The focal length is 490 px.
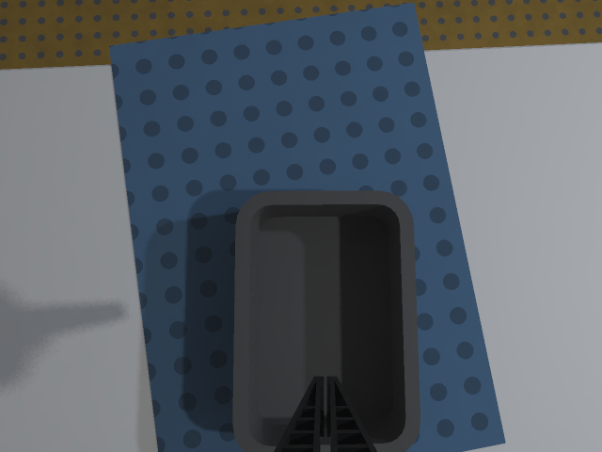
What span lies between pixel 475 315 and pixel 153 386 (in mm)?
207

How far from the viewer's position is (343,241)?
0.32m

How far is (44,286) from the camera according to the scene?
1.065 feet

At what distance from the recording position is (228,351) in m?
0.31

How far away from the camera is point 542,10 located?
3.933ft

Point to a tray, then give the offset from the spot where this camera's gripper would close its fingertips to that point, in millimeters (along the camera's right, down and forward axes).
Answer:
(325,313), offset (8, 0, 143)

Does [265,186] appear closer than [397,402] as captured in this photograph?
No

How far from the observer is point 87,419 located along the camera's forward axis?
312mm

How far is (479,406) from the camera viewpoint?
0.30 meters

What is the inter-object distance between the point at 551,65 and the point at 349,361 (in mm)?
245

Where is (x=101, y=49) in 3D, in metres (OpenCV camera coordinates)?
(-0.475, -0.422, 1.220)

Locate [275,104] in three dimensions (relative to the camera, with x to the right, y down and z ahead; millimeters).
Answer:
(-17, -82, 335)

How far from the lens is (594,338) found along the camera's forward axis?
30.8cm

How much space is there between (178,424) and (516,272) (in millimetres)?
235

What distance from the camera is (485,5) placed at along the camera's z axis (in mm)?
1205

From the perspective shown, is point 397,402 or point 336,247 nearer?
point 397,402

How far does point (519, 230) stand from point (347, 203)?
127 millimetres

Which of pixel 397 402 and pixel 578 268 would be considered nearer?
pixel 397 402
